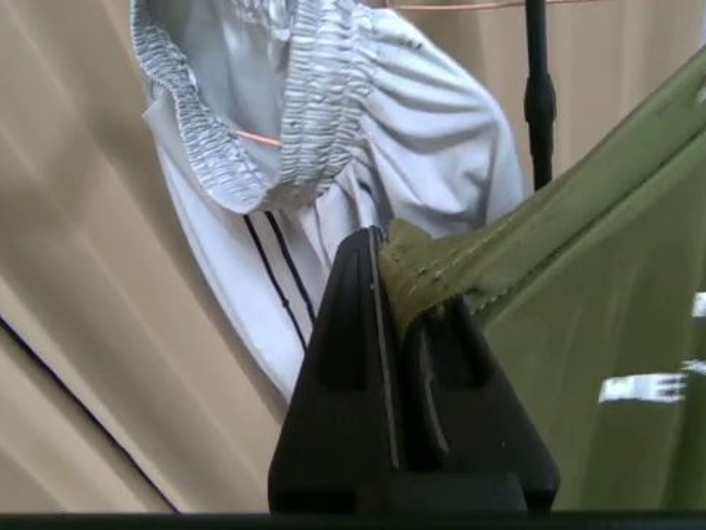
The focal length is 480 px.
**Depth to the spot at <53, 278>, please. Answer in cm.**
Its depth is about 57.9 cm.

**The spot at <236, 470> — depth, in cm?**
It's 84.2 cm away.

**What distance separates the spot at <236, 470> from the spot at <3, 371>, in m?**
Roughly 0.430 m.

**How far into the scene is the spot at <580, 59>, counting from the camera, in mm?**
I'd say 820 mm.

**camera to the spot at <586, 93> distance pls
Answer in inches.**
About 33.9 in.

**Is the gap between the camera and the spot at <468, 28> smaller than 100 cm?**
Yes.

